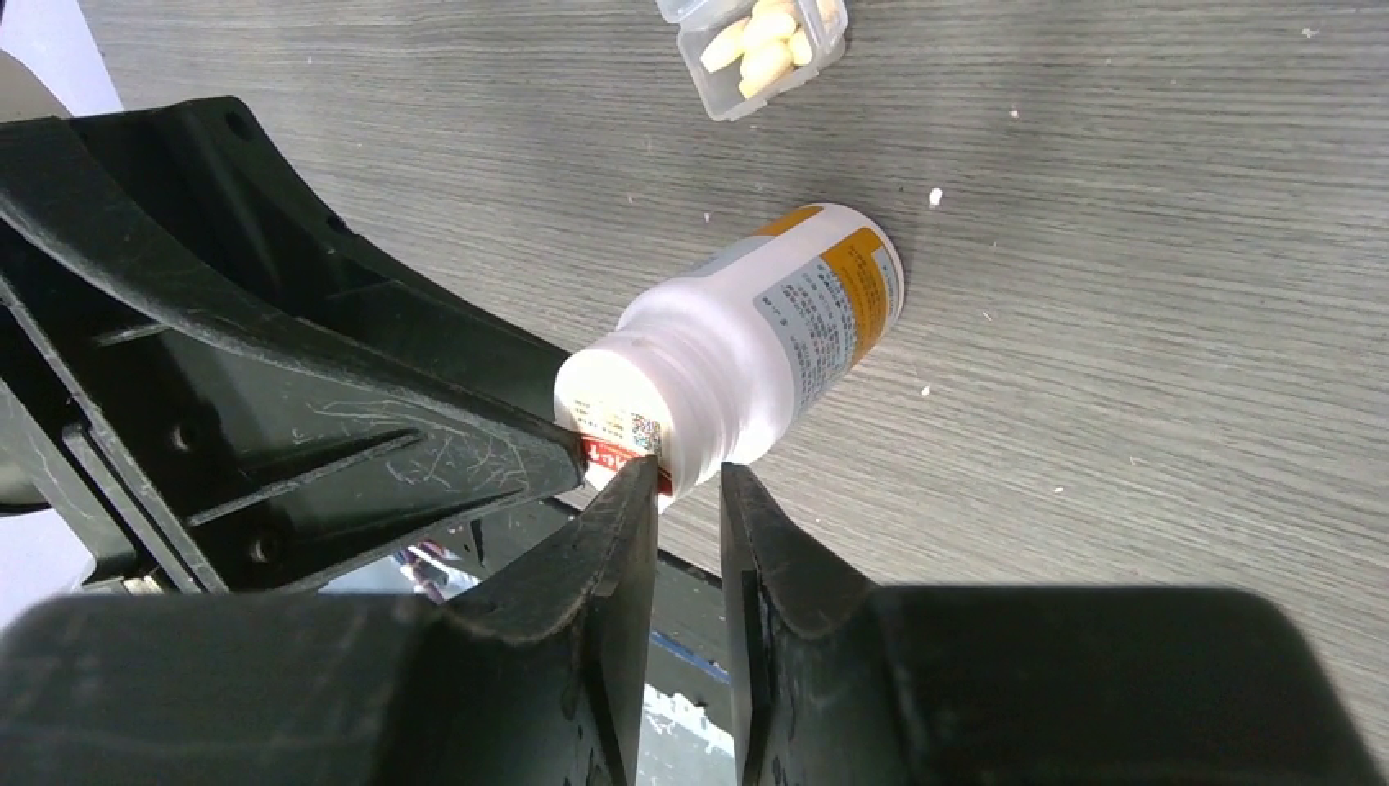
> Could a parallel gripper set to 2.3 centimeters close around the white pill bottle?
No.
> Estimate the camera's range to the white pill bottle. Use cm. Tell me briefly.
The depth is 15.3 centimeters.
